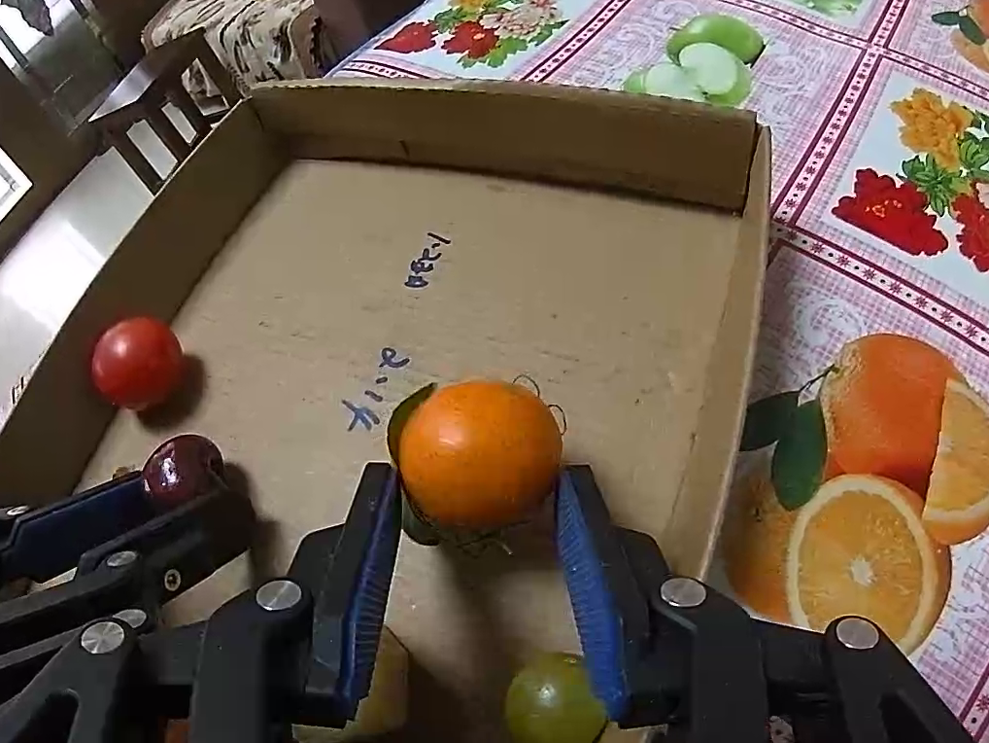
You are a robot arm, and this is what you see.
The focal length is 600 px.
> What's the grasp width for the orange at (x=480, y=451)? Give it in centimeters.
3.4 cm
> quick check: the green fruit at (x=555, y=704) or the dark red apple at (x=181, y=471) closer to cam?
the green fruit
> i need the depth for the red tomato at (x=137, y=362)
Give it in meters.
0.175 m
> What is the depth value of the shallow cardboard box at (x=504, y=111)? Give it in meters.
0.188 m
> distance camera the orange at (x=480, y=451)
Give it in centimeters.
11.1 cm
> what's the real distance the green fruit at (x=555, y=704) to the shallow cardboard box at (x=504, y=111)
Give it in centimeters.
17.0 cm
